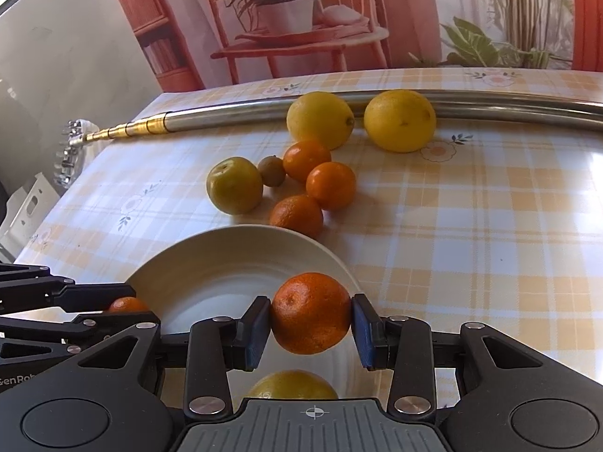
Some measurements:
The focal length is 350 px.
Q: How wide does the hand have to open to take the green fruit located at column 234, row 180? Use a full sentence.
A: The green fruit located at column 234, row 180 has a width of 4.4 cm.
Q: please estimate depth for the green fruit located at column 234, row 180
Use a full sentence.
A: The distance from the camera to the green fruit located at column 234, row 180 is 26.4 cm.
